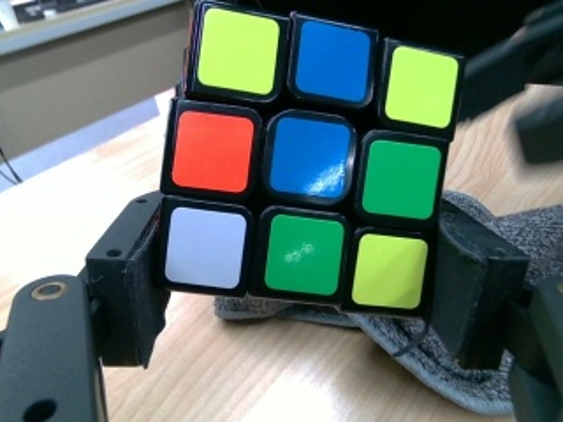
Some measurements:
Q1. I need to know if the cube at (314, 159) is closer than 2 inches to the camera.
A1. no

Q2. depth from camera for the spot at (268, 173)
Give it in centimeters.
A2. 8.6 centimeters

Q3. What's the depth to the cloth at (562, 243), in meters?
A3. 0.233 meters

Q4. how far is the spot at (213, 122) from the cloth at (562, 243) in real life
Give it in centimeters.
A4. 23.3 centimeters

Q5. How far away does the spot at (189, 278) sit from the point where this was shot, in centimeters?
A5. 8.4 centimeters

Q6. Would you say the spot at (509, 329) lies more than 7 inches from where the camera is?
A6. no

